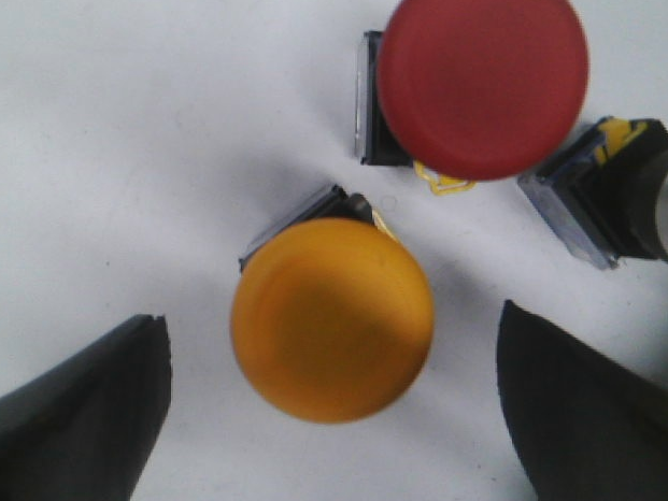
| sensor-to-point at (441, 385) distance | 18.4 centimeters. |
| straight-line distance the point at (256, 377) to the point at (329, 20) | 11.4 centimeters. |
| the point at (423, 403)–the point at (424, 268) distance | 4.7 centimeters. |
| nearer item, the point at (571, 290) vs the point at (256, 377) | The point at (256, 377). |
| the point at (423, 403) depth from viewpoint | 18.4 centimeters. |
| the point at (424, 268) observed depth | 17.6 centimeters. |
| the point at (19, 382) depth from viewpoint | 17.2 centimeters. |
